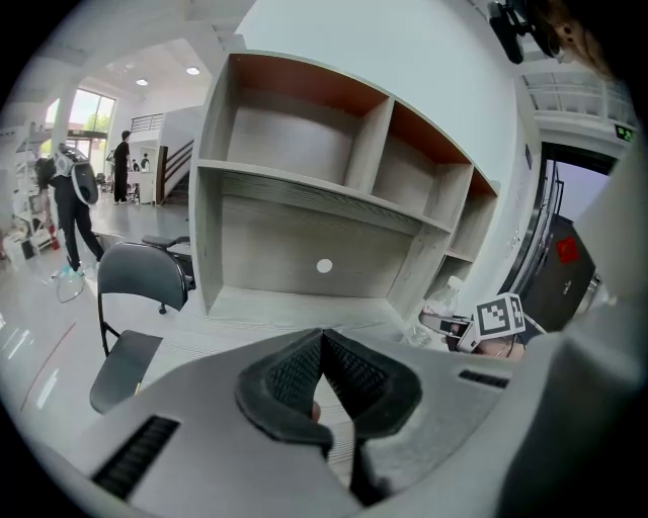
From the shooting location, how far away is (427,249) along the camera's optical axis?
0.43 m

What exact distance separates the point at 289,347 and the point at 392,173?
483 mm

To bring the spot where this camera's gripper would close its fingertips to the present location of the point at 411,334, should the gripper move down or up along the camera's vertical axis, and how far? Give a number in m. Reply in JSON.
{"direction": "down", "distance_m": 0.154}

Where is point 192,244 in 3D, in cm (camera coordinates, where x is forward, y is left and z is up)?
(23.8, 24.2, 2.2)

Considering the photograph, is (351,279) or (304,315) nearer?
(304,315)

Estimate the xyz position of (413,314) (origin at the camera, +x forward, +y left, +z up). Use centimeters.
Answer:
(52.9, -36.6, -23.1)

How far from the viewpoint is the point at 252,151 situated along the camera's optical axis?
11.82 inches

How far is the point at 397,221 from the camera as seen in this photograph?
43.8 centimetres

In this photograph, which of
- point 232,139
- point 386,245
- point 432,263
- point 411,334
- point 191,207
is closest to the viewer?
point 191,207

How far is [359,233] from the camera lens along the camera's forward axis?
451 mm

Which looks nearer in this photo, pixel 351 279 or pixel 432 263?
pixel 432 263

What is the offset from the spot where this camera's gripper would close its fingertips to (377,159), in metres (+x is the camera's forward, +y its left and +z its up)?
(0.133, -0.095, 0.231)

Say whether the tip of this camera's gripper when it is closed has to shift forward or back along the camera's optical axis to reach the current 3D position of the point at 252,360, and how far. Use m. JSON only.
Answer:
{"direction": "back", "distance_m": 0.054}

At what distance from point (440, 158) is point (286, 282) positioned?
0.63 meters

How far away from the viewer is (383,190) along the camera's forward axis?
0.41m

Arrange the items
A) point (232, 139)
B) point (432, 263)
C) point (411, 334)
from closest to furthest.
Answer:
point (232, 139)
point (411, 334)
point (432, 263)

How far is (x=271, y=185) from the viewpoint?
0.33 meters

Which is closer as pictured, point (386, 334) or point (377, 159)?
point (377, 159)

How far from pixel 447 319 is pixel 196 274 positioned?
0.50m

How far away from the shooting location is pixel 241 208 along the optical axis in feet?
1.15

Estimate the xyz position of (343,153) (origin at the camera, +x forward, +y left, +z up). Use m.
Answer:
(0.346, -0.058, 0.264)

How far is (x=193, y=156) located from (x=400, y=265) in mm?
654

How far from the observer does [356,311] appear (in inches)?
19.12

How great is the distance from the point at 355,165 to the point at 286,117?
203mm

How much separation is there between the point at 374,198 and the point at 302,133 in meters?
0.24

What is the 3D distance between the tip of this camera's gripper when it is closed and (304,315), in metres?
0.33

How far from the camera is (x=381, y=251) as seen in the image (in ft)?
1.63
